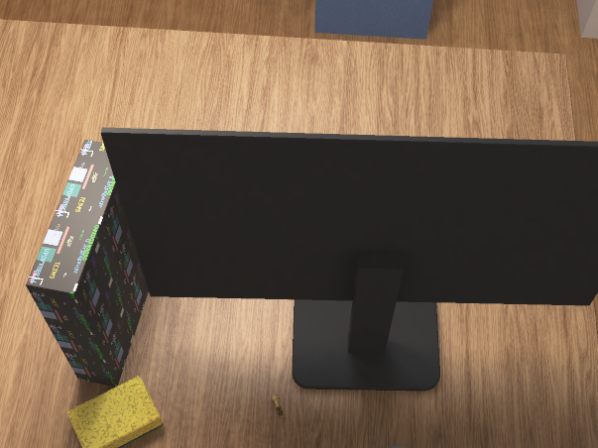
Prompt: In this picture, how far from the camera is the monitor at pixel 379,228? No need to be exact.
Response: 4 feet

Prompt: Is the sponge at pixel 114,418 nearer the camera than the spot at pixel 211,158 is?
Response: No

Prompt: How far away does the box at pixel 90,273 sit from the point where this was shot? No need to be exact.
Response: 4 feet

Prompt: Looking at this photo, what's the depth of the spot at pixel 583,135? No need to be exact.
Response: 9 feet

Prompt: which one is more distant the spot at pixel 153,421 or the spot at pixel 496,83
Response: The spot at pixel 496,83

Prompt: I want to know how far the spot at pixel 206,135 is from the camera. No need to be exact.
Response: 3 feet

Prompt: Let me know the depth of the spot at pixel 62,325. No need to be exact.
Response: 4 feet

